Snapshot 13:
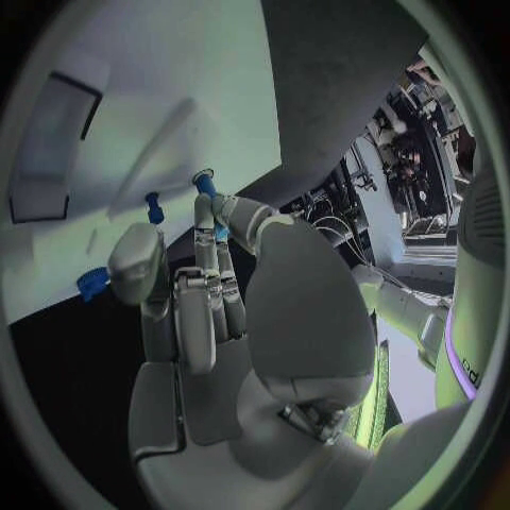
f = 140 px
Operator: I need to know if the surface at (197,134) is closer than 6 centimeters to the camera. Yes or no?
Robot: No.
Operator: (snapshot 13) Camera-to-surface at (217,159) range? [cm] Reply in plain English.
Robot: Seen from the camera, the surface at (217,159) lies at a depth of 11.9 centimeters.
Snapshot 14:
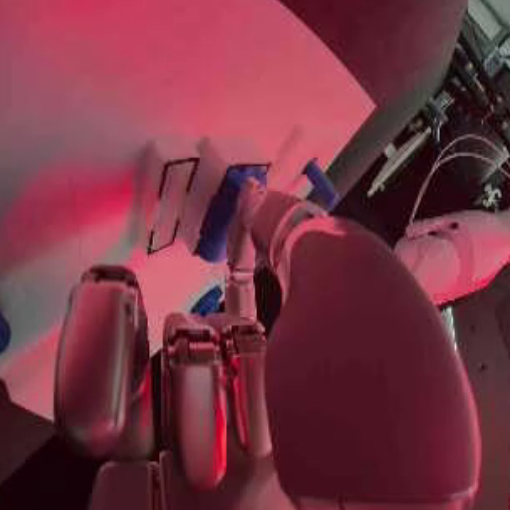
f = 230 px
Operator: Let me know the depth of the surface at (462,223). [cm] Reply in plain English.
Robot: The surface at (462,223) lies at roughly 28.1 centimeters from the camera.
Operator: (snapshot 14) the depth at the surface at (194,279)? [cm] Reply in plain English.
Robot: The picture puts the surface at (194,279) at a depth of 24.8 centimeters.
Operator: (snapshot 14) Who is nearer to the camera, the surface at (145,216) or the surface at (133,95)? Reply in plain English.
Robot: For the surface at (145,216) versus the surface at (133,95), closer to the camera is the surface at (133,95).
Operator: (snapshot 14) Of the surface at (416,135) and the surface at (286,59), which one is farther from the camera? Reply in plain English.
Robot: Of the surface at (286,59) and the surface at (416,135), the one sitting further away is the surface at (416,135).
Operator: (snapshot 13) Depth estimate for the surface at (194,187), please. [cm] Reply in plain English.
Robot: Looking through the camera, the surface at (194,187) is about 13.5 centimeters away.
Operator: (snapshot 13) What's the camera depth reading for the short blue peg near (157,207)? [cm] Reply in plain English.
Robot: From where the picture was taken, the short blue peg near (157,207) is about 10.2 centimeters away.
